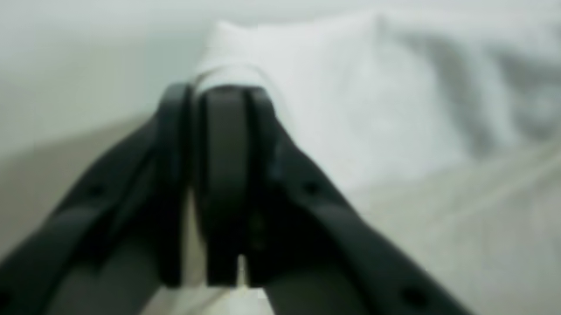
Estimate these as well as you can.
1. In terms of depth, which comes first from the camera: point 288,23 or point 18,291?
Point 18,291
2. Would you say point 384,204 is behind point 228,143, depth-wise, from the camera's view? Answer yes or no.
Yes
3. Could you check which is nearer to the camera, point 503,187 or point 302,170?
Point 302,170
4. What's the length of the vector from point 503,187 to point 228,143 (millimetres)?
~136 millimetres
5. Say the depth of point 78,127. Give it in millimetres.
~228 millimetres
6. Measure the straight-line distance from point 18,291 to point 288,23. Give it in millimetres.
~175 millimetres
7. Determine the distance from point 302,170 to point 78,127. Give it in millimetres.
~172 millimetres
